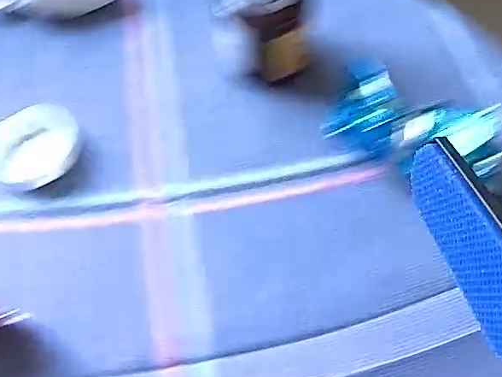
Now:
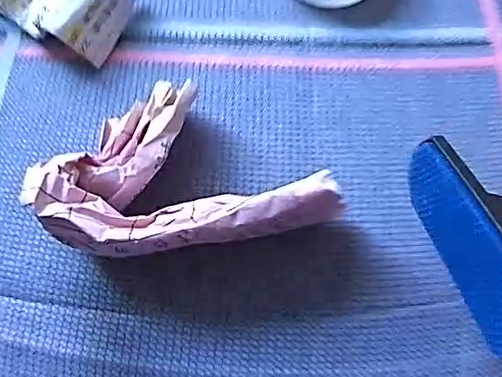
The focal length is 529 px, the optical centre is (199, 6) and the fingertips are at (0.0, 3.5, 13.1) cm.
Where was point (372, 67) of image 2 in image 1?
[54, 228]
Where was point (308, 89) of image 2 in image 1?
[14, 245]
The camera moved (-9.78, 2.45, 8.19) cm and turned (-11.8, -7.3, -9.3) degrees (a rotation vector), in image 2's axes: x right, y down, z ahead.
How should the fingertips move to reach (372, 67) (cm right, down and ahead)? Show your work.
Same point in image 1: (54, 228)
Lens distortion: too large to triangulate
Depth ≈ 15.2 cm
Right of the camera ≈ 5.2 cm
Down from the camera ≈ 1.8 cm
From the fingertips = (right, down, depth) - fingertips = (5.2, 1.8, 15.2) - (0.0, 3.5, 13.1) = (5.2, -1.7, 2.1) cm
Between the fingers? no
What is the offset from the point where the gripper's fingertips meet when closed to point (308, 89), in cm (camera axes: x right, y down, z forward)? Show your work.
Same point in image 1: (14, 245)
Lens distortion: too large to triangulate
Depth ≈ 15.0 cm
Right of the camera = (x - centre x) * depth / focal length = (308 - 199) * 15.0 / 529 = 3.1 cm
Down from the camera = (y - centre y) * depth / focal length = (89 - 6) * 15.0 / 529 = 2.4 cm
From the fingertips = (right, down, depth) - fingertips = (3.1, 2.4, 15.0) - (0.0, 3.5, 13.1) = (3.1, -1.1, 1.9) cm
Between the fingers? no
